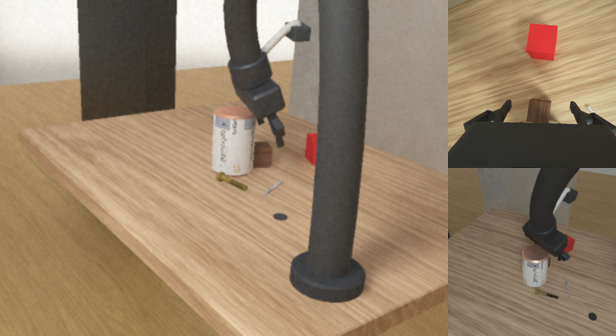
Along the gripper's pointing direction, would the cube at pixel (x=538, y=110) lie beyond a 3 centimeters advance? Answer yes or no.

no

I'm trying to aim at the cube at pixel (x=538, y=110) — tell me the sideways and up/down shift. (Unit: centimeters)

left 0.3 centimeters, down 2.2 centimeters

